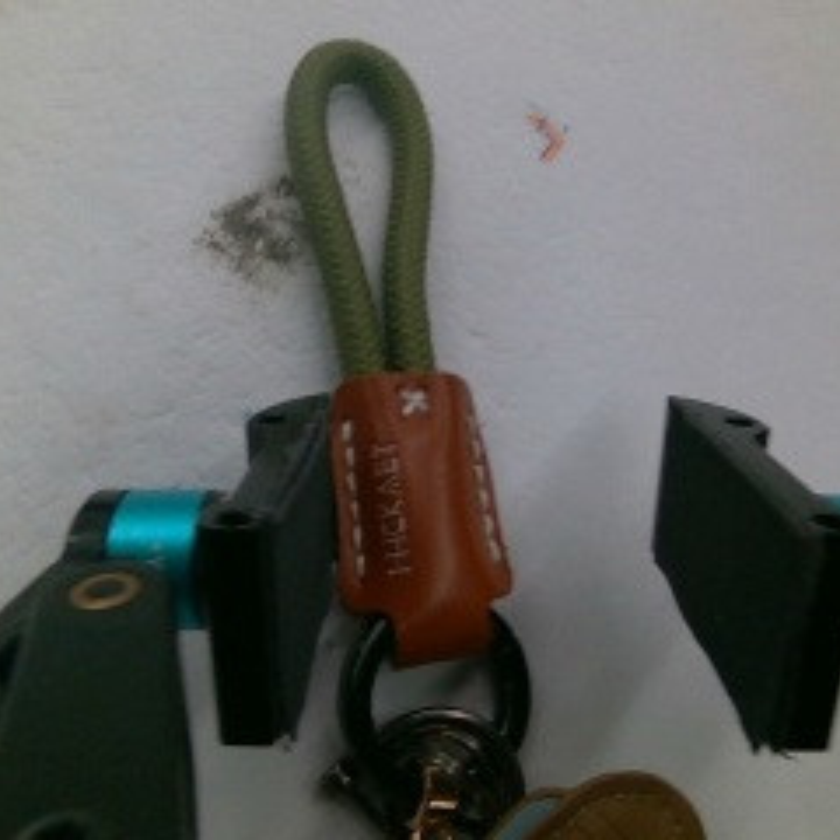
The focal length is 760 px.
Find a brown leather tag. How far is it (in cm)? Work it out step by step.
Location: (425, 568)
Opposite edges: (413, 376), (429, 659)
Size in pixels = sqrt((429 - 413)^2 + (659 - 376)^2) = 283 px
True size: about 4.0 cm
Distance = focal length * true size / size in pixels = 760 * 4.0 / 283 = 10.7 cm
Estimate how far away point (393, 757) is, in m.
0.104
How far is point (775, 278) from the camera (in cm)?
14.1
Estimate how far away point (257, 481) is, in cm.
7.8
